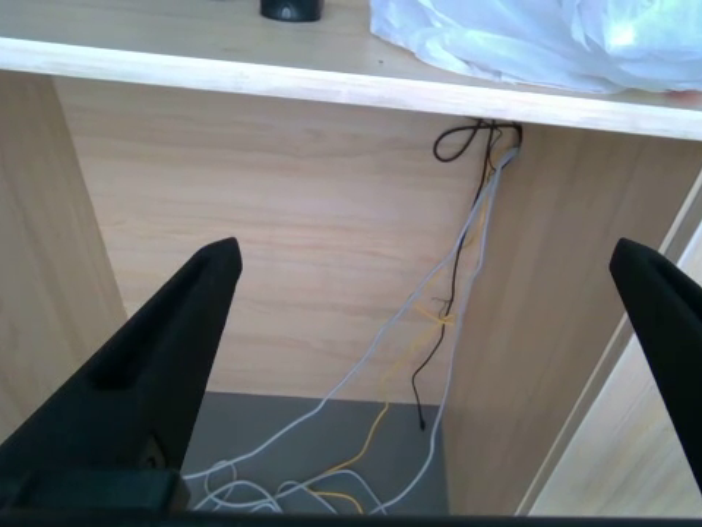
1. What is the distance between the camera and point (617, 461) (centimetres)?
51.3 centimetres
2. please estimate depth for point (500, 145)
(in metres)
0.746 metres
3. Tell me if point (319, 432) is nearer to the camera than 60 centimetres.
no
